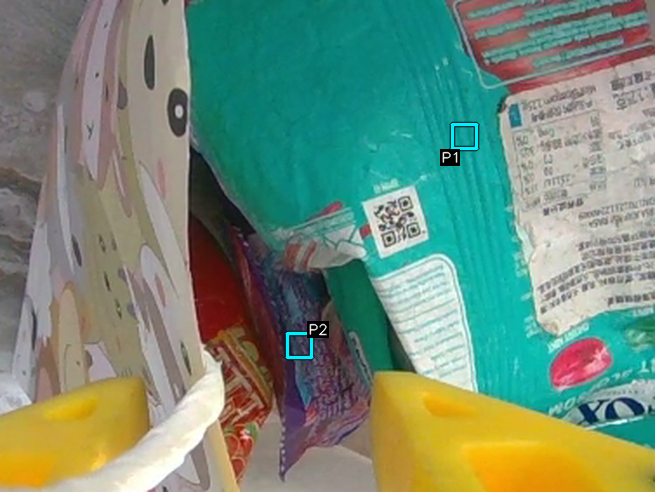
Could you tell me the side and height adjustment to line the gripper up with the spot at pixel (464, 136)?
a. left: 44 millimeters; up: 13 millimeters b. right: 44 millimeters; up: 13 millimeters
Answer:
b
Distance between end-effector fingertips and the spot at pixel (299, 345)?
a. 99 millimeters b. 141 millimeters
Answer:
a
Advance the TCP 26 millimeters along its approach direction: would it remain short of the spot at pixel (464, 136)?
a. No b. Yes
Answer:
b
